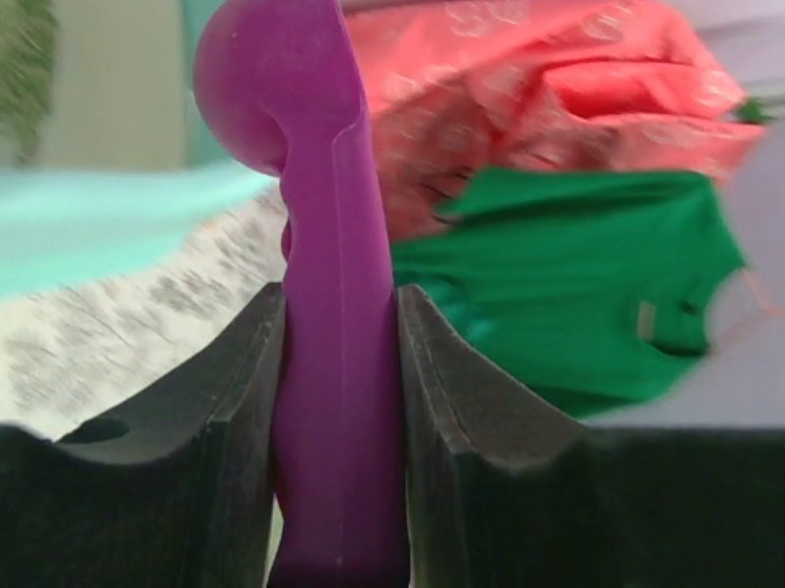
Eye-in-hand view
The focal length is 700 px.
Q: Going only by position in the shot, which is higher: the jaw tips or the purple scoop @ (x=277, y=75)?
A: The purple scoop @ (x=277, y=75).
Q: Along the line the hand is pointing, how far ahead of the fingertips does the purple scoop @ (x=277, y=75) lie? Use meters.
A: Approximately 0.058 meters.
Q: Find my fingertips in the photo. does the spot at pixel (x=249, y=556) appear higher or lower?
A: Lower.
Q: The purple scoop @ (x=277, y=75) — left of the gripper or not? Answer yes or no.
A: yes
